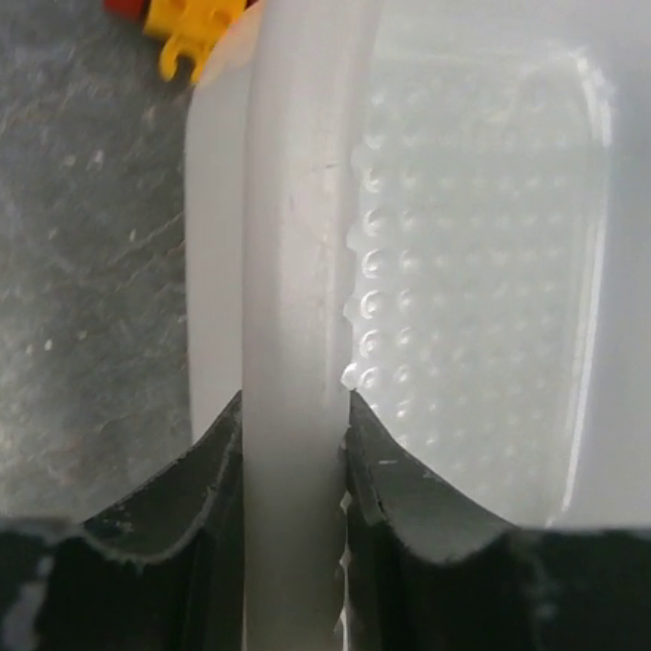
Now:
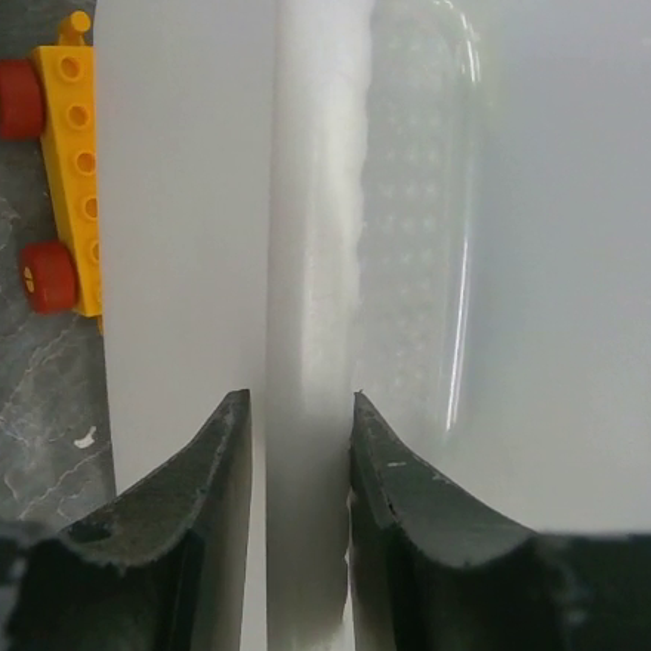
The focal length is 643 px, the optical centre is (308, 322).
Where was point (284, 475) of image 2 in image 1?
moved
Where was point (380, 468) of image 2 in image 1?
on the gripper
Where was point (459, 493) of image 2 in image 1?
on the gripper
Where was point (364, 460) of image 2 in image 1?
on the gripper
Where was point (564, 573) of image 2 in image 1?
on the gripper
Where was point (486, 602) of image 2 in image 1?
on the gripper
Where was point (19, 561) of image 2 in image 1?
on the gripper
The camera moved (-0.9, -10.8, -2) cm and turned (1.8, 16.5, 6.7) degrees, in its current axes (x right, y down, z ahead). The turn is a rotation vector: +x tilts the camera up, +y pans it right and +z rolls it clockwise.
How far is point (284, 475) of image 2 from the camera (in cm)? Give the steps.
In image 1: it moved, so can't triangulate
Estimated depth ≈ 11.4 cm
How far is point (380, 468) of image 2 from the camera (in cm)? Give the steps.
In image 1: it moves with the camera, so can't triangulate
Estimated depth ≈ 9.7 cm
